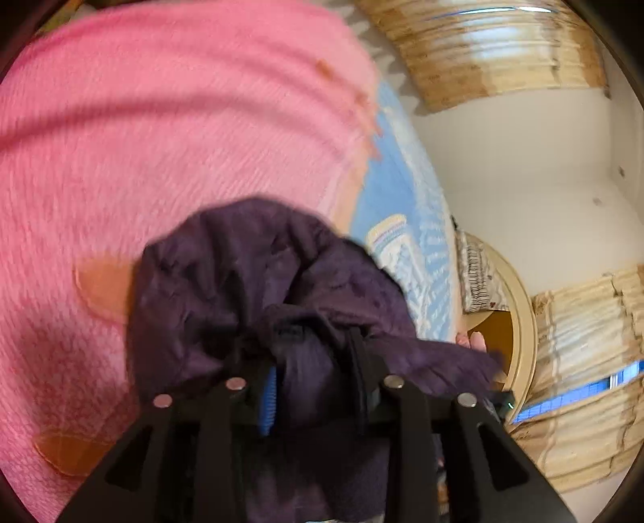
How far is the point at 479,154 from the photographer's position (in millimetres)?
1479

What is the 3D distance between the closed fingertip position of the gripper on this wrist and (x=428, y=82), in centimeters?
177.0

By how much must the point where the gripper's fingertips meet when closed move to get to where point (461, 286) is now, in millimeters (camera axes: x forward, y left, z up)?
(1090, -838, -29)

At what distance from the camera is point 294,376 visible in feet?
0.299

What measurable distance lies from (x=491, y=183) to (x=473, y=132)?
559 mm

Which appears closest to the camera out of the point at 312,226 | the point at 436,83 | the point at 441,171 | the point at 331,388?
the point at 331,388

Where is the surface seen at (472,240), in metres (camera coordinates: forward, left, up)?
(1.445, -1.095, 0.240)

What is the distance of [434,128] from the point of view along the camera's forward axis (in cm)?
143.4

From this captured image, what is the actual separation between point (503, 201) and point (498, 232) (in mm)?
349

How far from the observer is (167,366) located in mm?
91

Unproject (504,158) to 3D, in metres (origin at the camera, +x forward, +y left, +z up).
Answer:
(1.407, -1.569, 0.964)

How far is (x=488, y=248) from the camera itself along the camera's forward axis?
141.7 centimetres

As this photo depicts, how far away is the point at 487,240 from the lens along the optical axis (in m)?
1.538

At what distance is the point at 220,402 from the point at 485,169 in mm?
2303

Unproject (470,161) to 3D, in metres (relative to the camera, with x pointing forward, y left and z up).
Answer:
(1.563, -1.277, 0.937)

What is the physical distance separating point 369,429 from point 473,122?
80.02 inches

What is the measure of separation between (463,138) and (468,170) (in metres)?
0.320

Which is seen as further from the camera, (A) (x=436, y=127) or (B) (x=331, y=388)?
(A) (x=436, y=127)

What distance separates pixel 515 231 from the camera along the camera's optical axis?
1412 millimetres

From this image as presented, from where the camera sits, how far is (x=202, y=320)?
4.33 inches

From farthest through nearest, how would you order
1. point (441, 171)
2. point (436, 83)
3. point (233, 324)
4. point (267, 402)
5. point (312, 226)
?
point (441, 171), point (436, 83), point (312, 226), point (233, 324), point (267, 402)

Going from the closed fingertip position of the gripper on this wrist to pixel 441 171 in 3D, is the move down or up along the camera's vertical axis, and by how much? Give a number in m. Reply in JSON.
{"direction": "up", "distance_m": 0.911}

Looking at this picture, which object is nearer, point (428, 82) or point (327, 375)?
point (327, 375)

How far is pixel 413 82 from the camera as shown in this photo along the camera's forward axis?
1173mm

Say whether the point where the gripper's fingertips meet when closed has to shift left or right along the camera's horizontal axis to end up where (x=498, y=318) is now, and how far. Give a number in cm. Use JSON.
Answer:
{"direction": "right", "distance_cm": 107.7}

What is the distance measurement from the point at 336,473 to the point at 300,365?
1.94 inches

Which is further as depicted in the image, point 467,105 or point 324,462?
point 467,105
